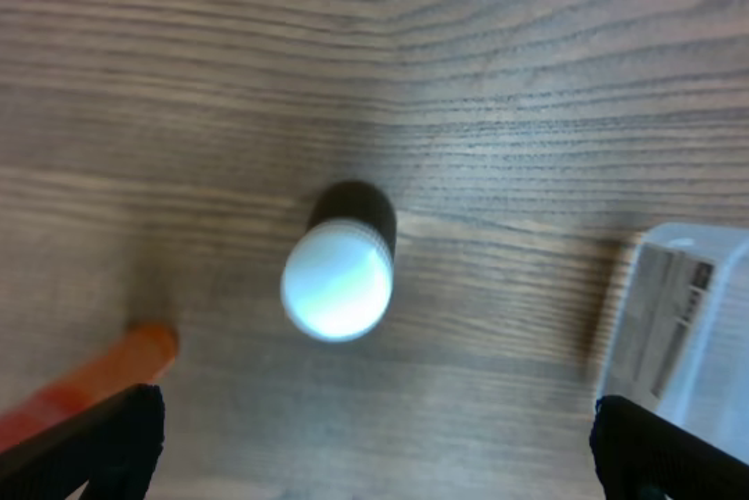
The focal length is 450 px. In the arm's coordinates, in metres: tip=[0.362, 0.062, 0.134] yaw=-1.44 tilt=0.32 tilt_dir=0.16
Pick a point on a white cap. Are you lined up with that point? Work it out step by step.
White cap: pixel (339, 265)
Spot straight below the gripper: (377, 281)
Gap right in the picture ~ -0.010 m
Gap up in the picture ~ 0.025 m
Picture right, in the arm's axes = (cos(yaw), sin(yaw)) = (cos(-1.44), sin(-1.44)) = (0.130, -0.991)
Picture up, in the arm's axes = (-sin(yaw), cos(yaw)) = (0.991, 0.130)
Move = gap right * picture right + gap up * picture up = -0.010 * (0.130, -0.991) + 0.025 * (0.991, 0.130) = (0.023, 0.013) m
New position = tip + move = (0.362, 0.062) + (0.023, 0.013) = (0.385, 0.075) m
Distance to move = sqrt(0.023**2 + 0.013**2) = 0.026 m
Lined up (within 0.02 m)? 0.026 >= 0.02, so no
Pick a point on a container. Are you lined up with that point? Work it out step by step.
Container: pixel (712, 359)
Spot straight below the gripper: (377, 281)
Gap right in the picture ~ 0.177 m
Gap up in the picture ~ -0.040 m
Picture right, in the arm's axes = (cos(yaw), sin(yaw)) = (cos(-1.44), sin(-1.44)) = (0.130, -0.991)
Picture up, in the arm's axes = (-sin(yaw), cos(yaw)) = (0.991, 0.130)
Move = gap right * picture right + gap up * picture up = 0.177 * (0.130, -0.991) + (-0.040) * (0.991, 0.130) = (-0.017, -0.181) m
New position = tip + move = (0.362, 0.062) + (-0.017, -0.181) = (0.345, -0.119) m
Distance to move = sqrt((-0.017)**2 + (-0.181)**2) = 0.182 m
Lined up (within 0.02 m)? 0.182 >= 0.02, so no
